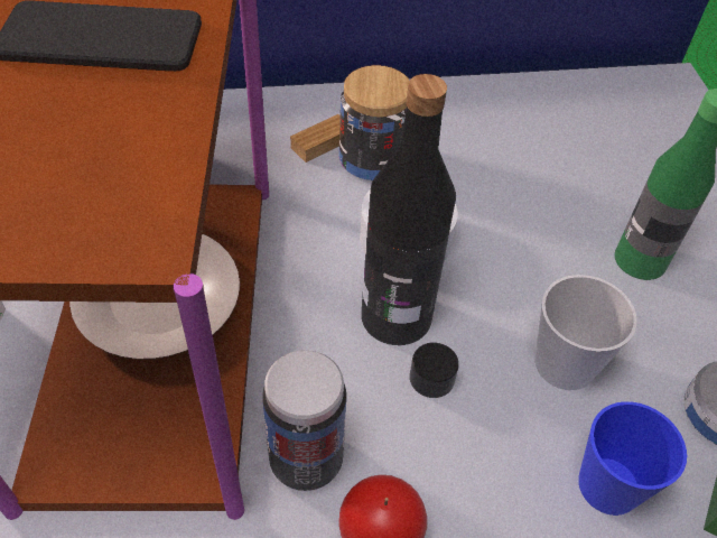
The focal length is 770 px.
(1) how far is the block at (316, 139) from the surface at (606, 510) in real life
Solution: around 54.3 centimetres
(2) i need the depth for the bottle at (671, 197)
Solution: around 77.7 centimetres
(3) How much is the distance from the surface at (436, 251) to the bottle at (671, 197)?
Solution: around 26.2 centimetres
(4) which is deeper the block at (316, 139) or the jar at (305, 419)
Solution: the block
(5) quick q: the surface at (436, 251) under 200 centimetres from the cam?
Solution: yes
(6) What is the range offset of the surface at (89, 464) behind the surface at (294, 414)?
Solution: around 9.3 centimetres
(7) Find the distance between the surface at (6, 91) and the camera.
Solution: around 53.3 centimetres
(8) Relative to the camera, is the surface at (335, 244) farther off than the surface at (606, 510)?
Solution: yes
